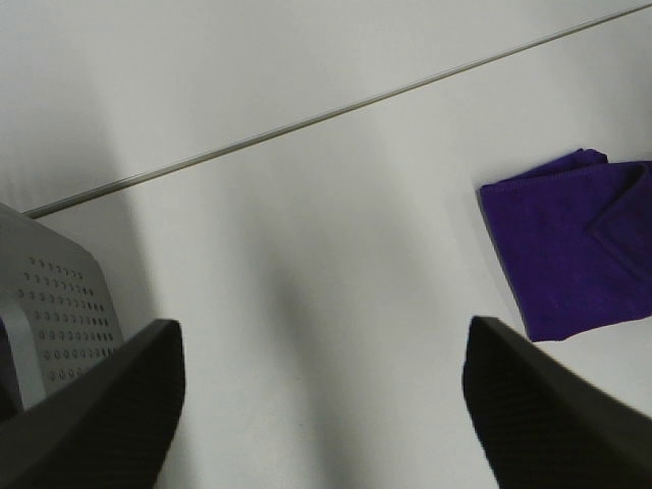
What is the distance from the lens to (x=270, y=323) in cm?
38.3

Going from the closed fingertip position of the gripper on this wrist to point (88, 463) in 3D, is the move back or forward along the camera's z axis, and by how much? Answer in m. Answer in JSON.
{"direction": "back", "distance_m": 0.047}

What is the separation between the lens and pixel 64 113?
16.60 inches

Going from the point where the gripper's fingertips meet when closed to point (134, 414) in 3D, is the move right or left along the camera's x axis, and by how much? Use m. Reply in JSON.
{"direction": "left", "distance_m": 0.034}

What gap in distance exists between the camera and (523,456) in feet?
0.304

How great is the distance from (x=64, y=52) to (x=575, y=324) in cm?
46.9

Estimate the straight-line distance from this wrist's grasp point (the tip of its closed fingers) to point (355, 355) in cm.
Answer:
26.7

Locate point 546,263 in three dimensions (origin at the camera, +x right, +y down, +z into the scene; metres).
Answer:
(0.171, 0.032, 0.389)

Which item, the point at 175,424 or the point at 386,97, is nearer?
the point at 175,424

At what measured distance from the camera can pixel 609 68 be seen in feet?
1.433

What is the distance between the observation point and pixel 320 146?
16.41 inches

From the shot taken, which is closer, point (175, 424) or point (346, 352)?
point (175, 424)

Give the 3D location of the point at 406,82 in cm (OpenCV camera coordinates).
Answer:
(7.1, -12.0, 43.1)

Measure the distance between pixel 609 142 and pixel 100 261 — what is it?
1.386 feet

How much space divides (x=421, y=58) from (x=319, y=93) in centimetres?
9.4

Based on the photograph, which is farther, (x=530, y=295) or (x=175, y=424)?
(x=530, y=295)

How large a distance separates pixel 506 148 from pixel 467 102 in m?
0.051

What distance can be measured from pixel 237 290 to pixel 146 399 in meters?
0.295

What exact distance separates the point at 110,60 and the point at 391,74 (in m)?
0.241

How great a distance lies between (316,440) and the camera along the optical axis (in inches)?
14.31

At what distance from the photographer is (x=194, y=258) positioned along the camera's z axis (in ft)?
1.295

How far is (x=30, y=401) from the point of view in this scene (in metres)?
0.229

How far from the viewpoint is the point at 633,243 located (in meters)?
0.394

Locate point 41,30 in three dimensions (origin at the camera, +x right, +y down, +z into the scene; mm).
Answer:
(-245, -166, 439)

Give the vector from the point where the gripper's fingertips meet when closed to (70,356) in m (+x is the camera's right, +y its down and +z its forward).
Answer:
(-0.138, 0.041, 0.156)
